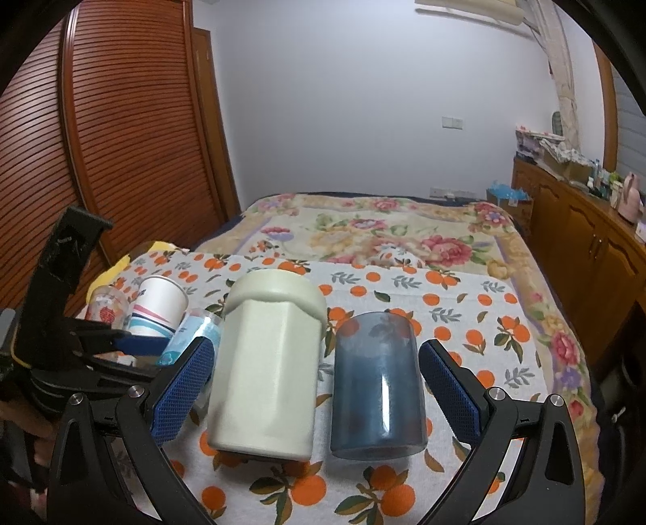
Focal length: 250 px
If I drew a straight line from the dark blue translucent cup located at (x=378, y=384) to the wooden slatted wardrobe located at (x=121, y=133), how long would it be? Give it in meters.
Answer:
about 1.08 m
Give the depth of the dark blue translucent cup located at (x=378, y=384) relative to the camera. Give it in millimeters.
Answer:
about 139 mm
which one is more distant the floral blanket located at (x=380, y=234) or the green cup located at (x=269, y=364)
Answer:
the floral blanket
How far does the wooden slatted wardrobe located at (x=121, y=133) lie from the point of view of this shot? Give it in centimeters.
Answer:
about 62 cm
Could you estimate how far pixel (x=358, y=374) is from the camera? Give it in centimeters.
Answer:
about 15 cm
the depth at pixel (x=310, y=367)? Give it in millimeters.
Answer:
about 158 mm
